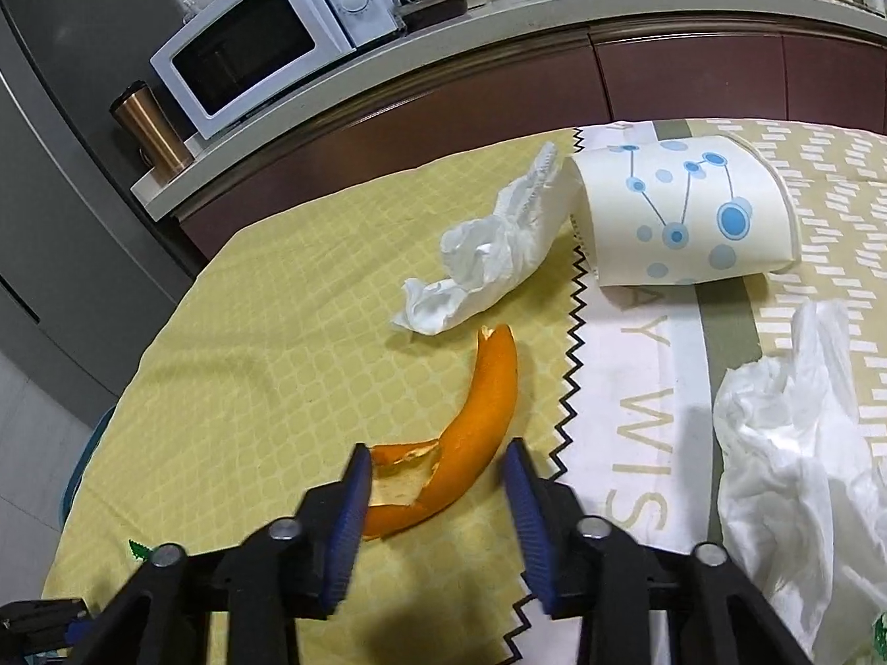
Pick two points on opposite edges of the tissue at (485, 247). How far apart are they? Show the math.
Physical span ~ 3.2 cm
Endpoints: (463, 222), (518, 284)
Span in pixels = sqrt((518 - 463)**2 + (284 - 222)**2) = 83 px
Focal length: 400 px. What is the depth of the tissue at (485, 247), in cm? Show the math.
Distance = focal length * physical span / span in pixels = 400 * 3.2 / 83 = 15.4 cm
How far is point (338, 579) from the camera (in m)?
0.074
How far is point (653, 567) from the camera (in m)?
0.067
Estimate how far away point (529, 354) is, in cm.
14.2
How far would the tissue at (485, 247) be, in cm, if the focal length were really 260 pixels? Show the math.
Distance = focal length * physical span / span in pixels = 260 * 3.2 / 83 = 10.0 cm
